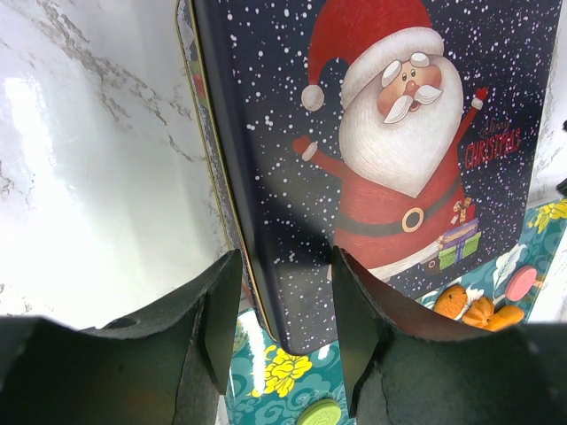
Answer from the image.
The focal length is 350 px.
<question>Where does the orange round cookie @ x=452, y=301 sit, left or right, with respect to the gripper?</question>
<answer>right</answer>
<question>What is the remaining forward travel for the fingers to reach the orange round cookie @ x=452, y=301? Use mm. Leave out the unit.</question>
<answer>66</answer>
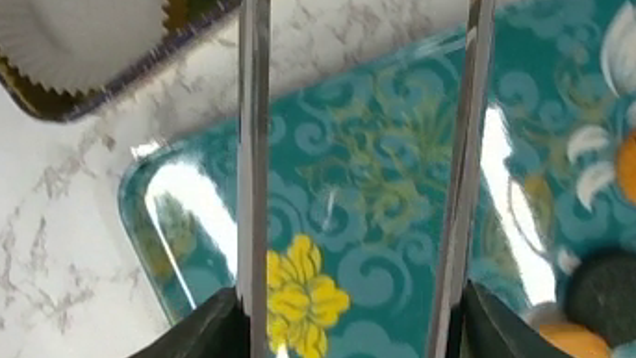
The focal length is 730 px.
<question>Where does the black cookie @ x=616, y=294 sit, left or right, with respect to the gripper?</question>
<answer>right</answer>
<question>What is the remaining forward travel for the fingers to reach the black cookie @ x=616, y=294? Use mm. Leave out the unit.</question>
<answer>99</answer>
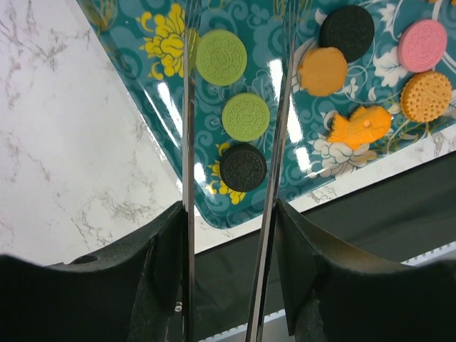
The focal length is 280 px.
<question>Where does the round orange cookie @ x=426, y=94 sit, left or right, with respect to the gripper?</question>
<answer>right</answer>
<question>What is the remaining forward travel for the fingers to reach the patterned round cookie @ x=221, y=53? Use mm. Leave out the unit.</question>
<answer>147</answer>
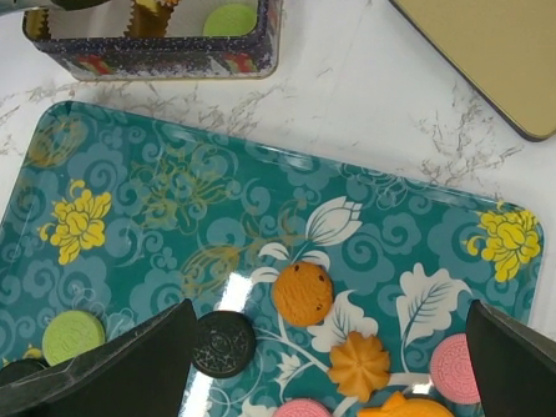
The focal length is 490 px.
<question>Where does the teal flowered tray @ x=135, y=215 sit, left or right, with respect to the gripper?</question>
<answer>left</answer>
<question>What is the remaining forward travel for the fingers to reach the teal flowered tray? Use mm. Leave out the unit.</question>
<answer>171</answer>
